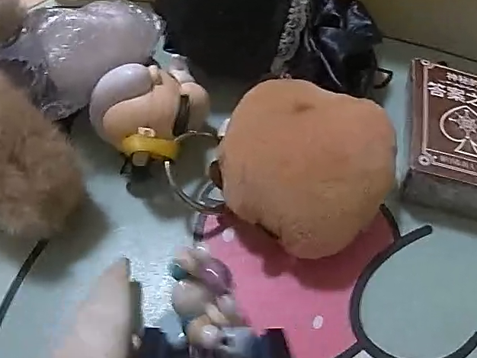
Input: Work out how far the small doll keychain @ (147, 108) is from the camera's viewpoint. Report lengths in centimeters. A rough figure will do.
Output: From the viewpoint of this photo, the small doll keychain @ (147, 108) is 14cm away.
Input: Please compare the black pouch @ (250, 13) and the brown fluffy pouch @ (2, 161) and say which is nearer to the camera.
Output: Of the black pouch @ (250, 13) and the brown fluffy pouch @ (2, 161), the camera is closer to the brown fluffy pouch.
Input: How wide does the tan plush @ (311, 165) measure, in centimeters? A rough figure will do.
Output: The tan plush @ (311, 165) is approximately 5cm in width.
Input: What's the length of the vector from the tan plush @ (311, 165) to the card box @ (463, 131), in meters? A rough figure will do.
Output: The actual distance between the tan plush @ (311, 165) and the card box @ (463, 131) is close to 0.06m.
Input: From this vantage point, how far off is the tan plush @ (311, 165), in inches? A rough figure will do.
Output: The tan plush @ (311, 165) appears at a camera distance of 5in.
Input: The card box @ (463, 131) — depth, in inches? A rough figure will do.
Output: The range from the camera to the card box @ (463, 131) is 5in.
